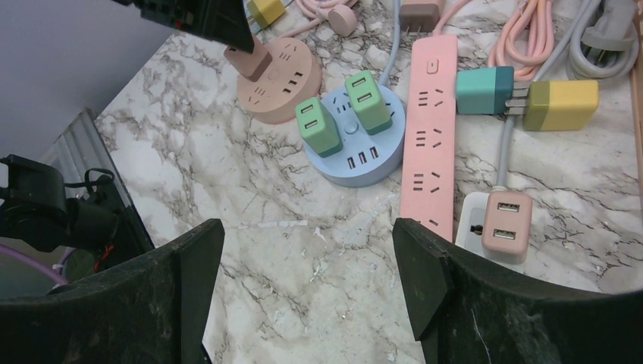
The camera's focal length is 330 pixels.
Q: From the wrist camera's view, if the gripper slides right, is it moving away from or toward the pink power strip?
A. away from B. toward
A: B
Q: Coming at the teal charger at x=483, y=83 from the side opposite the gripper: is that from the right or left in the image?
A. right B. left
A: A
